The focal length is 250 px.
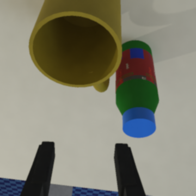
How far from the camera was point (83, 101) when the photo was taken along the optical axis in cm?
36.9

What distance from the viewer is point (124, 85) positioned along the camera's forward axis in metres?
0.246

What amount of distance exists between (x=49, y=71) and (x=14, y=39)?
114 mm

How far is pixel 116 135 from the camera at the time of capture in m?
0.431

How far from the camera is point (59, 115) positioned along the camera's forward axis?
39.7cm

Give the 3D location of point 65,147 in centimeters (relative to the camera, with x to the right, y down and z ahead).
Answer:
(-6.1, 9.2, 46.8)

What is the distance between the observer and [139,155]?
475 millimetres

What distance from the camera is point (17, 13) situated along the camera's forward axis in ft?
0.883

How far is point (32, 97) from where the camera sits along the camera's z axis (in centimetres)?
36.9

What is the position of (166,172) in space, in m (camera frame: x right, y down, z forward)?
(0.139, 0.151, 0.517)

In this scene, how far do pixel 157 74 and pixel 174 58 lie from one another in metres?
0.031

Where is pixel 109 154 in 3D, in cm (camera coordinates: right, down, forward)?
(2.2, 10.7, 47.8)

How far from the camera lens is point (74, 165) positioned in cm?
52.0

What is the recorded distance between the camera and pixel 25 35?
11.39 inches

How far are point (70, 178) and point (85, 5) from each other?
467 mm

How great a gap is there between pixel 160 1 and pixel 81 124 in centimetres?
23.1
